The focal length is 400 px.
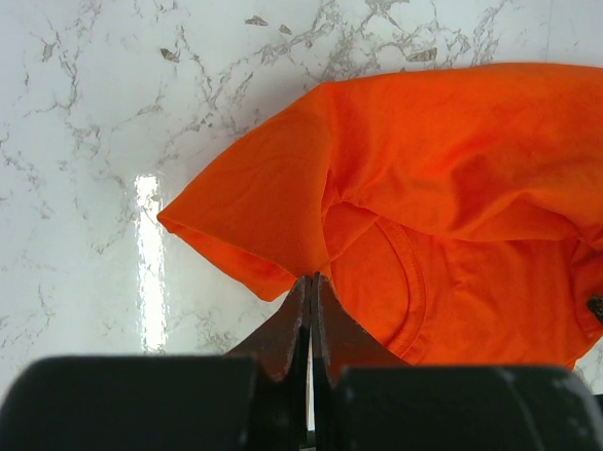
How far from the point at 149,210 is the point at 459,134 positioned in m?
0.232

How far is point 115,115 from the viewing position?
0.267m

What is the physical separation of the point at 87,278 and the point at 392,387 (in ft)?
0.938

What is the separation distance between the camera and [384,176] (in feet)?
0.954

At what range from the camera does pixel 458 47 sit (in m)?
0.310

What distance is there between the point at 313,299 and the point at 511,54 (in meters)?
0.307

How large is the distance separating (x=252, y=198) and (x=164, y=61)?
4.70 inches

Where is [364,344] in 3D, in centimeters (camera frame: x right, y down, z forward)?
(1.3, 2.5, 8.3)

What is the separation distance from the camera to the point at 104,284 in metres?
0.277

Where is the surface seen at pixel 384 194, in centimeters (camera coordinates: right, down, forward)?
(6.0, -2.2, 29.1)

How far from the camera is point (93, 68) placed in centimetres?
26.1

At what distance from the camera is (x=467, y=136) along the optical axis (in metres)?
0.304

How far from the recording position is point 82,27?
10.13 inches

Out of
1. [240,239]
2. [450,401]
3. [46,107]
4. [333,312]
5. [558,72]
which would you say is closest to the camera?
[450,401]

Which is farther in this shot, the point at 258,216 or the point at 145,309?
the point at 145,309

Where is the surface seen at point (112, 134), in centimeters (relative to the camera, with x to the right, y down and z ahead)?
(-12.3, -6.0, 26.7)

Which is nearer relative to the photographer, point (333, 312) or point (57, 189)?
point (333, 312)

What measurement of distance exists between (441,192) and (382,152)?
0.058 m

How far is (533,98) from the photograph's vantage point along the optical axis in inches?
12.00

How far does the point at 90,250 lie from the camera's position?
272mm

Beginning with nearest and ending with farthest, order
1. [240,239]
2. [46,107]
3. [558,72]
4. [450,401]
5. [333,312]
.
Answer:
[450,401]
[333,312]
[240,239]
[46,107]
[558,72]

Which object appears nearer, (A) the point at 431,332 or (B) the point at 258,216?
(B) the point at 258,216

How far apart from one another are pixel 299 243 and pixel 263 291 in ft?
0.229
